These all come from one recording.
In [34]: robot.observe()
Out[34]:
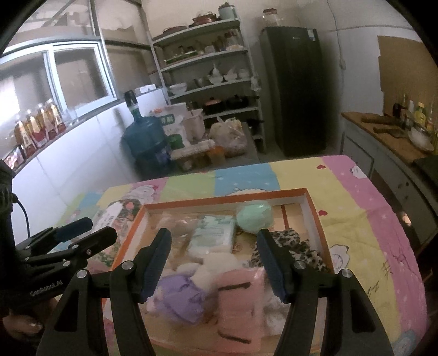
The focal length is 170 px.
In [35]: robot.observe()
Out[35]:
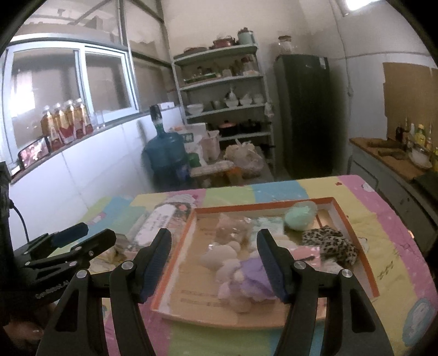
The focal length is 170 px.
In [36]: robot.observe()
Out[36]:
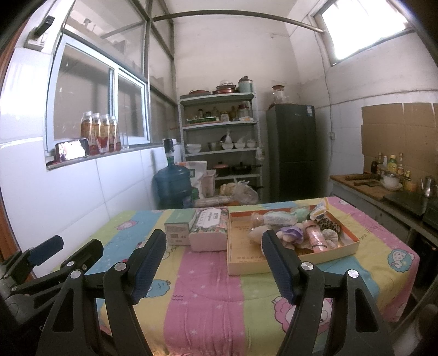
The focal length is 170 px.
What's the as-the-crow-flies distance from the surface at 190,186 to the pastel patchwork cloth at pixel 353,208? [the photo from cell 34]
Roughly 33.5 cm.
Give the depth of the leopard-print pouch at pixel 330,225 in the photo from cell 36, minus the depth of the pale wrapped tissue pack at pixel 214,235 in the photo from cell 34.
11.8 cm.
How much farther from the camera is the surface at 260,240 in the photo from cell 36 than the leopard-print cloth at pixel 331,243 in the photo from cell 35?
17.6 cm.
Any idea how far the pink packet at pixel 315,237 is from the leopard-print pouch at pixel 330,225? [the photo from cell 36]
Roughly 8.4 cm.
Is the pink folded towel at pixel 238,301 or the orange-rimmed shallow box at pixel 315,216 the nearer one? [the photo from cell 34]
The pink folded towel.
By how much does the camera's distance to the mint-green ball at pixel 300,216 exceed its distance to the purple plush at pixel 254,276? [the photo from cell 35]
Roughly 8.3 cm.
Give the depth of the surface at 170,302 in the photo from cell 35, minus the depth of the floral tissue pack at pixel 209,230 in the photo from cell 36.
-16.2 cm.
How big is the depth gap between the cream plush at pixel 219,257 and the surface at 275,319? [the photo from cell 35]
Roughly 6.8 cm.
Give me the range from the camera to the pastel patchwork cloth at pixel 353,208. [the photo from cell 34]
Roughly 21.1 cm.
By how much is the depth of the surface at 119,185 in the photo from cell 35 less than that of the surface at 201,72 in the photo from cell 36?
134.4 cm.
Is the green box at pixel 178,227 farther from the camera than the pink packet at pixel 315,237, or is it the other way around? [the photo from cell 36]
The green box.
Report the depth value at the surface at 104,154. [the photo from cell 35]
Roughly 67.6 cm.
